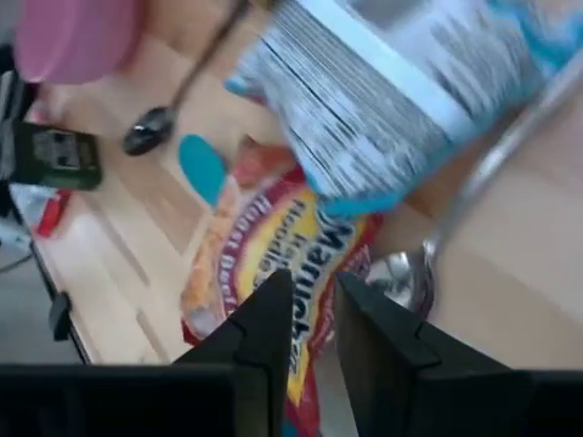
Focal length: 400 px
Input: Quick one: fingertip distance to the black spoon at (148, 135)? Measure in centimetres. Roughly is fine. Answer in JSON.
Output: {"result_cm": 26}
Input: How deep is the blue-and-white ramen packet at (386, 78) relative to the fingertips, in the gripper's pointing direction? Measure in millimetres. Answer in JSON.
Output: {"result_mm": 64}
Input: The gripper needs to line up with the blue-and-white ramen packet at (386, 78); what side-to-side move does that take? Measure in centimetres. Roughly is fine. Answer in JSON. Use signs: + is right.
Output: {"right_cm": 3}
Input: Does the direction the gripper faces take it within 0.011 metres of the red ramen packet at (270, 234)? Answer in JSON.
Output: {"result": false}
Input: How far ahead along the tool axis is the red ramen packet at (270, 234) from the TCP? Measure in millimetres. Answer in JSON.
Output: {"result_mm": 86}
